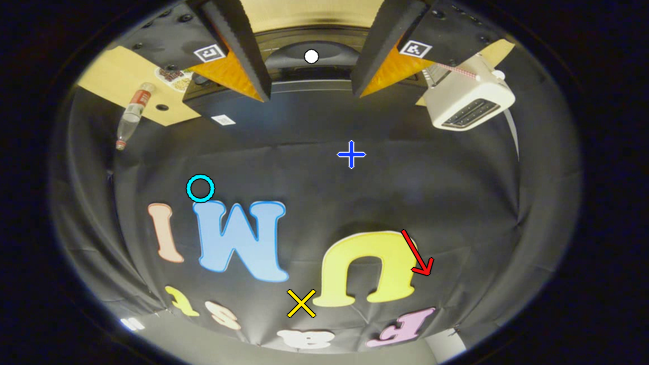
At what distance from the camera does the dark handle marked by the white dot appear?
152 mm

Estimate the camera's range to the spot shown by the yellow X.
510 mm

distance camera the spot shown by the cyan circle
533 mm

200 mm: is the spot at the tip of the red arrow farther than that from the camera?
Yes

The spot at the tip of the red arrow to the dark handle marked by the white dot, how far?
717 mm

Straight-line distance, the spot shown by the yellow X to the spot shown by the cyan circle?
600 mm

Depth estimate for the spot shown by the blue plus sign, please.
524 mm

